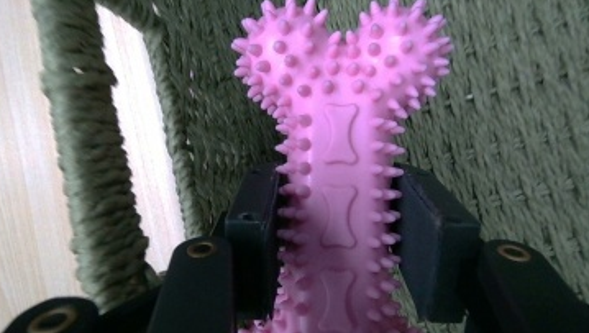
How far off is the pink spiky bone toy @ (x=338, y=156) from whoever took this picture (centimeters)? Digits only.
7
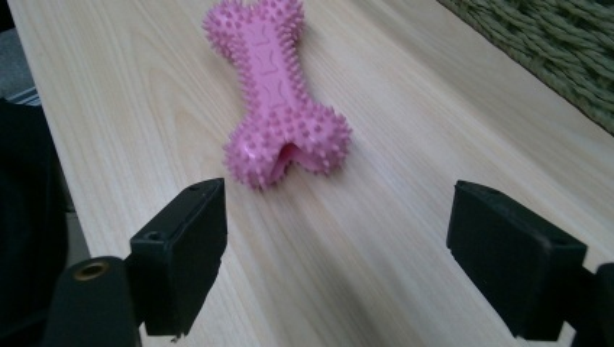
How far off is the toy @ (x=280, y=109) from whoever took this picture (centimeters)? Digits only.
14
